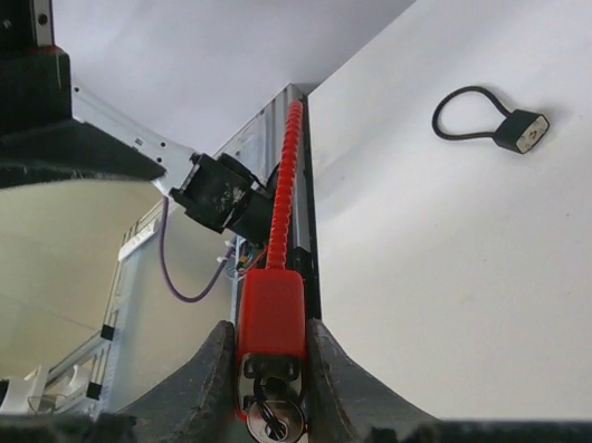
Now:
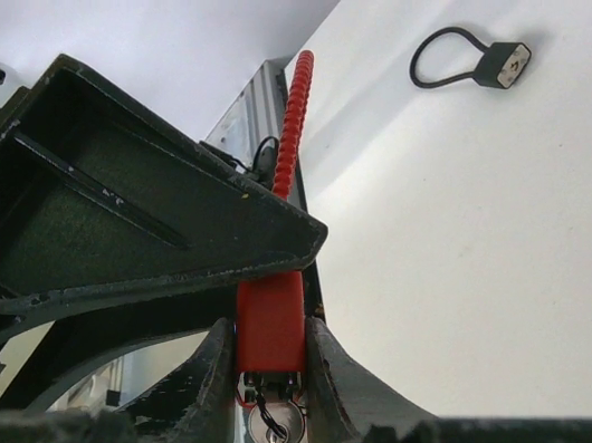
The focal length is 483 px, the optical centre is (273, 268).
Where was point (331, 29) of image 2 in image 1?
[359, 64]
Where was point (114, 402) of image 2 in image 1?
[95, 394]
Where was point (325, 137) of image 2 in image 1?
[341, 169]
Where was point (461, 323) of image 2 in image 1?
[456, 366]
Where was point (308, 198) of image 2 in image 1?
[318, 223]
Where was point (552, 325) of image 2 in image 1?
[541, 380]
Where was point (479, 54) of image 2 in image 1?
[501, 117]
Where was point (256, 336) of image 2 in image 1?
moved
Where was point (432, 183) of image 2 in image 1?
[442, 230]
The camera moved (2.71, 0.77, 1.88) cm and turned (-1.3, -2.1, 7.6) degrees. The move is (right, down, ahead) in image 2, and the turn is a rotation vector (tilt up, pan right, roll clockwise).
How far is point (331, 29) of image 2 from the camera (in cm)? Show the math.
In image 1: (359, 64)
Lens distortion: small
Corrected for the turn = (359, 64) rotated by (1.3, 2.1, -7.6) degrees = (349, 39)
Shift in x = 349 − 331 = 18 px
Pixels from centre = 349 − 273 = 76 px
Depth = (focal length × move right − pixels from centre × move ahead) / shift = (483 × 2.71 − 76 × 1.88) / 18 = (1308.93 − 142.88) / 18 = 1166.05 / 18 = 64.8 cm
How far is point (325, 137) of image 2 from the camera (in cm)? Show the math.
In image 1: (341, 169)
Lens distortion: small
Corrected for the turn = (341, 169) rotated by (1.3, 2.1, -7.6) degrees = (345, 148)
Shift in x = 345 − 325 = 20 px
Pixels from centre = 345 − 273 = 72 px
Depth = (focal length × move right − pixels from centre × move ahead) / shift = (483 × 2.71 − 72 × 1.88) / 20 = (1308.93 − 135.36) / 20 = 1173.57 / 20 = 58.7 cm
